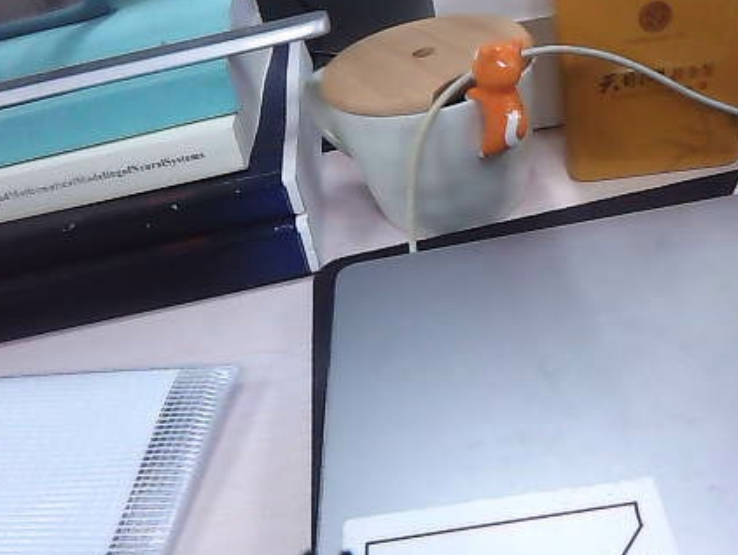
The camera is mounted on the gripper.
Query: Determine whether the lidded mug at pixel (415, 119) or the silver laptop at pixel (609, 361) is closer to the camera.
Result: The silver laptop
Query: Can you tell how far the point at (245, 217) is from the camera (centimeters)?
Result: 38.4 cm
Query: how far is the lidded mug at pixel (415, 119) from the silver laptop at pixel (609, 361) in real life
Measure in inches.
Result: 5.5 in
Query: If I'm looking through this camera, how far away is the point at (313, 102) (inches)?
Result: 15.0 in
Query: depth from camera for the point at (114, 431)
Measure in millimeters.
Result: 332 mm
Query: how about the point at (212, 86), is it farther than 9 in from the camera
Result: Yes
